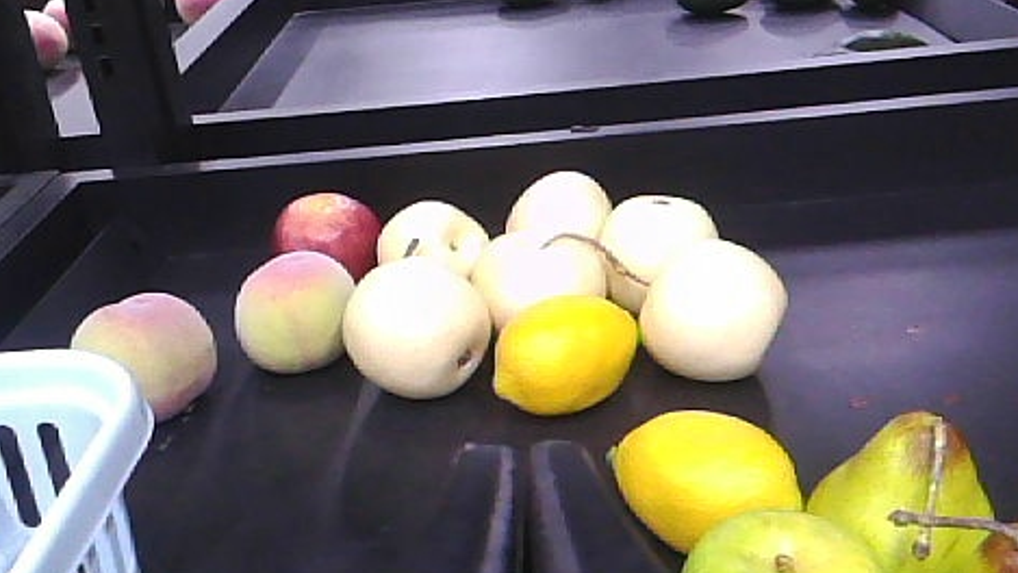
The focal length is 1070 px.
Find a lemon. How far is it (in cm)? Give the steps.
Location: (565, 354)
Opposite edges: (495, 354), (632, 354)
Apparent size = 632 - 495 = 137 px
Real size ≈ 7.8 cm
Distance from the camera = focal length · real size / apparent size = 1070 · 7.8 / 137 = 60.9 cm
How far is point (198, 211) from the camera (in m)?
0.857
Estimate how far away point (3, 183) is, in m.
0.868
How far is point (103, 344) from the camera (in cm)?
62.0
